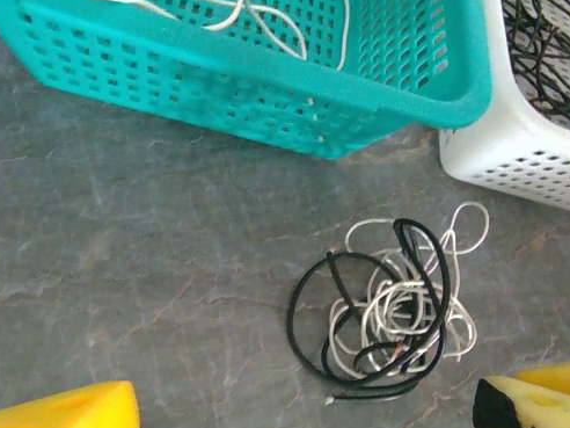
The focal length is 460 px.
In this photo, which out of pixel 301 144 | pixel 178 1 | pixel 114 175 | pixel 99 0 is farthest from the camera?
pixel 178 1

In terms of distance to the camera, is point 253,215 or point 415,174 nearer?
point 253,215

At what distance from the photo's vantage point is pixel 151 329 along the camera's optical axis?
0.230 m

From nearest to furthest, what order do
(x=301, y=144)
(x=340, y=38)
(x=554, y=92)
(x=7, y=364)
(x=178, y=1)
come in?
1. (x=7, y=364)
2. (x=301, y=144)
3. (x=178, y=1)
4. (x=340, y=38)
5. (x=554, y=92)

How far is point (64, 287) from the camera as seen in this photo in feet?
0.740

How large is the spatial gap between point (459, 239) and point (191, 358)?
0.196 metres

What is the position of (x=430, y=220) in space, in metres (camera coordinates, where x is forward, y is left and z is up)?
(0.311, -0.100, -0.005)

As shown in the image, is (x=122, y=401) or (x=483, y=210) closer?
(x=122, y=401)

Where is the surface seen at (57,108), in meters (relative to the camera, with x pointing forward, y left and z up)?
(0.263, 0.129, 0.060)

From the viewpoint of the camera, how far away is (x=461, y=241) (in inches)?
12.29

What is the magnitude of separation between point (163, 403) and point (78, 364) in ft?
0.145

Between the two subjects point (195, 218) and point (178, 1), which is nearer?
point (195, 218)

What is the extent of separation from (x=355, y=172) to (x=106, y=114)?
0.522 feet

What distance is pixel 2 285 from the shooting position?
21.8cm

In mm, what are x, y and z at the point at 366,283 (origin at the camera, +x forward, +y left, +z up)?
(277, -50, -43)

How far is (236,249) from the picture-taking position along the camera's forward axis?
26.1cm

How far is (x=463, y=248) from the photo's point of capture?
1.019ft

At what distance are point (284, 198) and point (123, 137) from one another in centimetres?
10.1

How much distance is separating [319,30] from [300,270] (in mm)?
190

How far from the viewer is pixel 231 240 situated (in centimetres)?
26.2

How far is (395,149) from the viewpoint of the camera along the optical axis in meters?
0.327

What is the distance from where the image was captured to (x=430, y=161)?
0.333 metres
